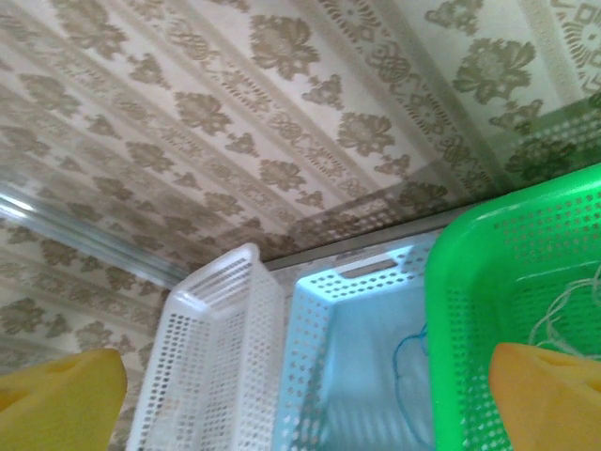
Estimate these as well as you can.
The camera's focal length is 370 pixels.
can you tell me if the green plastic basket at [505, 258] is down or up from the blue basket at [355, 384] in the picture?
Answer:
up
Is the blue basket at [355, 384] hovering to the left of the claw? (Y/N)
Answer:
N
If the gripper were moved 600 millimeters forward, would its fingertips pass beyond the green plastic basket at [505, 258]? (Y/N)
Answer:
Y
Give the sideways direction in the photo in which the green plastic basket at [505, 258] must be moved to align with the gripper.
Answer:
left
